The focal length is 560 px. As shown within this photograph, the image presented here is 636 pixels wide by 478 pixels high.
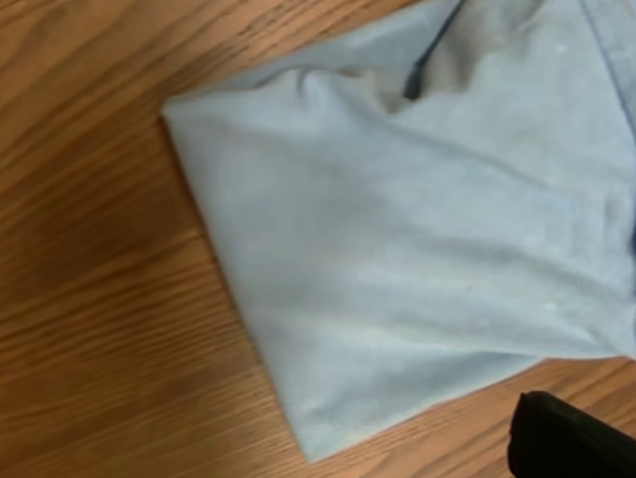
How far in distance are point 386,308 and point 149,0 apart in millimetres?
192

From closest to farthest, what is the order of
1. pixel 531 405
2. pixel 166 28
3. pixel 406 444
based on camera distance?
pixel 531 405 < pixel 166 28 < pixel 406 444

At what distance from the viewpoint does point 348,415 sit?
0.313 meters

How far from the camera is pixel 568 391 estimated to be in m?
0.335

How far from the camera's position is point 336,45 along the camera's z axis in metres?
0.262

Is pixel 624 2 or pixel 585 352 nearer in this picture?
pixel 624 2

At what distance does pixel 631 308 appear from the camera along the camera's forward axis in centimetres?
29.1

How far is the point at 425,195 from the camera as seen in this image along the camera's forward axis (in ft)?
0.943

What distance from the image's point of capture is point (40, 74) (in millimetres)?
238

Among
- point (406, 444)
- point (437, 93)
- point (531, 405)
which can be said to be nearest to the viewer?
point (531, 405)

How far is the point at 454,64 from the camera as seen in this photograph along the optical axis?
26.7 centimetres

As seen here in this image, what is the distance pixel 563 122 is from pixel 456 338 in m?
0.123

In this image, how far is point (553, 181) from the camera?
27.3cm

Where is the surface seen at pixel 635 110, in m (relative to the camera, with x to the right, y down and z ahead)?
(0.137, -0.056, 0.255)

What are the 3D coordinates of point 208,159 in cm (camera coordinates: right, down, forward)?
(-5.3, -3.8, 26.3)

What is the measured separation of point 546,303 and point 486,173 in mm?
76

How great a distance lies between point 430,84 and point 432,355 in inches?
5.65

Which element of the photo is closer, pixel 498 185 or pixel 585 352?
pixel 498 185

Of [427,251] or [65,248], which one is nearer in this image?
[65,248]

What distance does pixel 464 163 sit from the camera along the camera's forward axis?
0.918 ft

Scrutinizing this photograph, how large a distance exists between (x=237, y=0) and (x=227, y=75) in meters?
0.034

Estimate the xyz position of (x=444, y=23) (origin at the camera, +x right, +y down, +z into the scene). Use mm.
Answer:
(59, -103, 268)

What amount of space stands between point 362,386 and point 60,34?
0.768 feet
